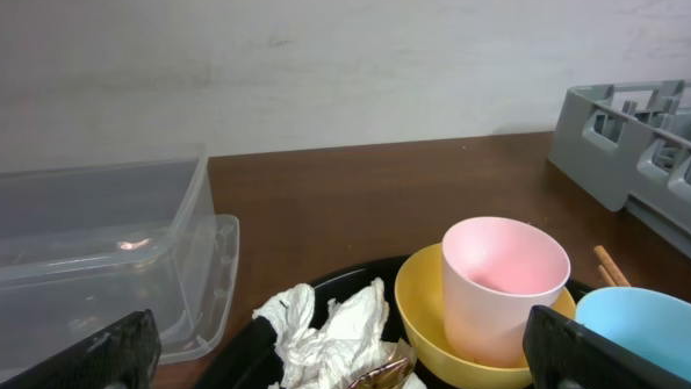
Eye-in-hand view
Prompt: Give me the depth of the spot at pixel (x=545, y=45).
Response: 58.1 cm

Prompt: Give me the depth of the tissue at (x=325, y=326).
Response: 27.2 cm

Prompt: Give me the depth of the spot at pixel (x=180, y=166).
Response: 39.4 cm

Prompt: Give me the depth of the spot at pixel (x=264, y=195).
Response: 50.2 cm

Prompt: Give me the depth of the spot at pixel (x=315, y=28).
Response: 54.2 cm

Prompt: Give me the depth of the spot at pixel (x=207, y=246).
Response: 37.3 cm

